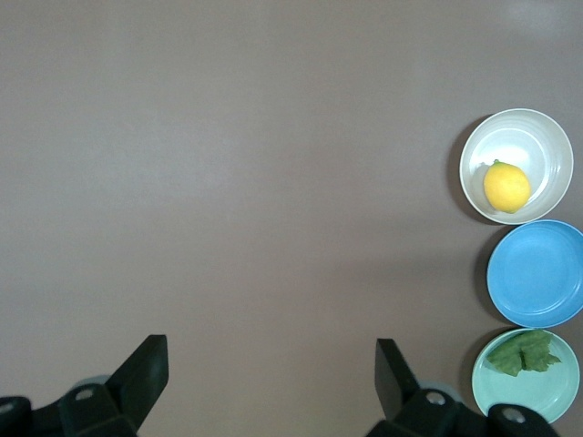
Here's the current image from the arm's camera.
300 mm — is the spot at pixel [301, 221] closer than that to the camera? No.
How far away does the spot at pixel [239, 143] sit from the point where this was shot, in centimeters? Approx. 61.3 cm.
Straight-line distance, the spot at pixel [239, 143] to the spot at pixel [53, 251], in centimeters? Approx. 38.7 cm.
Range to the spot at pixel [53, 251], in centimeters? Approx. 62.8 cm.
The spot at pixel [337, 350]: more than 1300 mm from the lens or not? No.
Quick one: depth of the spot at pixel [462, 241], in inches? Approx. 25.1 in.
